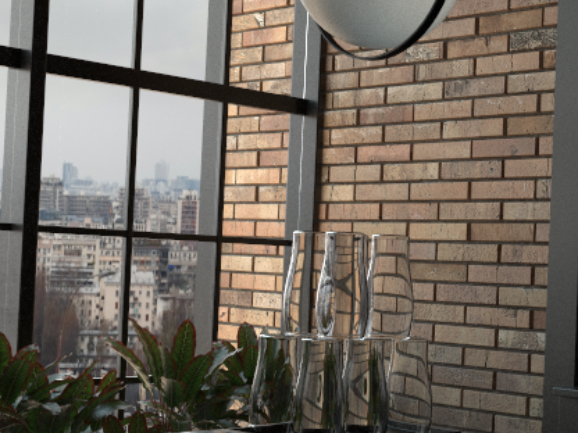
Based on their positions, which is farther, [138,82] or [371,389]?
[138,82]

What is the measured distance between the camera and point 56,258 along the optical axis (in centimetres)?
415

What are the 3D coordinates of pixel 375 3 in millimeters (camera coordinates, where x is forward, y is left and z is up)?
(2260, -160, 391)

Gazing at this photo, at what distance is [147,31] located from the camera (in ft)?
14.4

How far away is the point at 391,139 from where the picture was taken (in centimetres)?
455

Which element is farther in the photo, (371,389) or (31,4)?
(31,4)

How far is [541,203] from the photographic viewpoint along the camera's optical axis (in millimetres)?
4016

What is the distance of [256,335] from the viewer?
4.33 meters

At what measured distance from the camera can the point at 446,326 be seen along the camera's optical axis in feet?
14.1

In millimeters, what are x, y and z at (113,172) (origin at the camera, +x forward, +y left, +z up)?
(4297, 593, 148)

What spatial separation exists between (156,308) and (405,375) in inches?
80.6

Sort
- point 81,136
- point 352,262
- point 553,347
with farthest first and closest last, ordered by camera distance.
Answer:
point 81,136
point 553,347
point 352,262

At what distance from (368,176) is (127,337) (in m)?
1.06

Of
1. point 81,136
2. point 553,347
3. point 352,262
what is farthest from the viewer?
point 81,136

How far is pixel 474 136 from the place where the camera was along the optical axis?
4.25m

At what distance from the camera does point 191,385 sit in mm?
3879

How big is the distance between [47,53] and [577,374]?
2.01 m

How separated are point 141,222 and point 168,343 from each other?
45 centimetres

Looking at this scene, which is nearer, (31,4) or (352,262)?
(352,262)

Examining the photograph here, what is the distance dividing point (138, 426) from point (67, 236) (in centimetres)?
72

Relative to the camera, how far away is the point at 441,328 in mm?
4304

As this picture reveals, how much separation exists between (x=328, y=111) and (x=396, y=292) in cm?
243

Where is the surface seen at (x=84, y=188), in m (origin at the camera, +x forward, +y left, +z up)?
(4.22, 0.68, 0.09)
